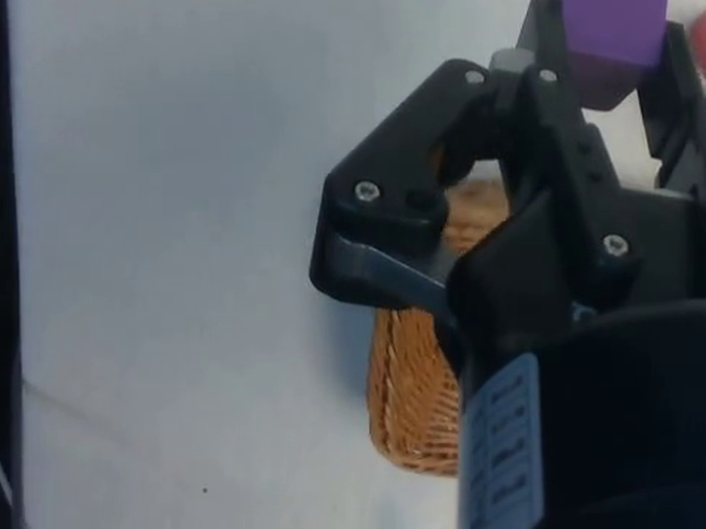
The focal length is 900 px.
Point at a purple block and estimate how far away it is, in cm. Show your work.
Pixel: (604, 18)
Endpoints: (562, 6), (665, 16)
Span in the image = sqrt((665 - 562)^2 + (16 - 6)^2) = 103 px
Real span ≈ 2.6 cm
Distance = focal length * real span / span in the image = 900 * 2.6 / 103 = 22.7 cm
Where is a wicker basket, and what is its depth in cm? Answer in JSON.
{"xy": [413, 387], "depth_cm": 50.9}
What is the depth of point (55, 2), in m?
0.43
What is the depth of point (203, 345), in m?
0.55
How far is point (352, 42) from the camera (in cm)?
43.7
